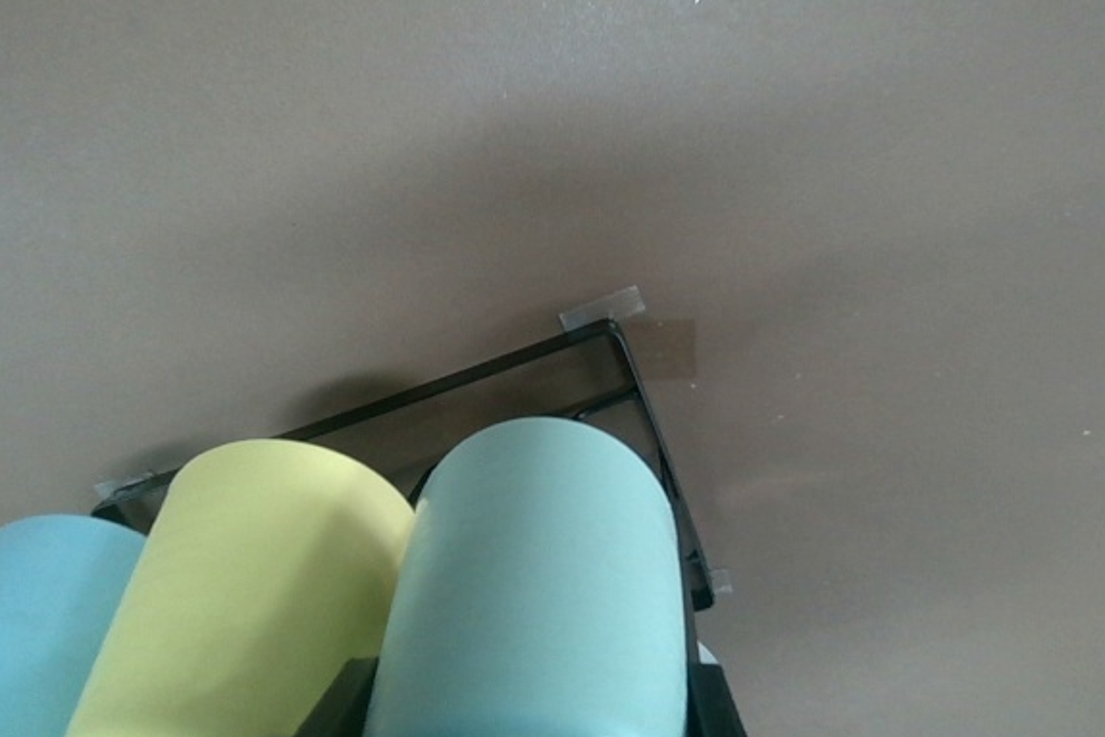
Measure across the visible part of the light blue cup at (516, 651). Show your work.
Physical size ~ 6.0 cm
Opposite edges: (382, 651), (684, 651)
Size in pixels = 684 - 382 = 302 px
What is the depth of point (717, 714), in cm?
13.1
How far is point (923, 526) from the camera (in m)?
0.311
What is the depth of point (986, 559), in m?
0.318
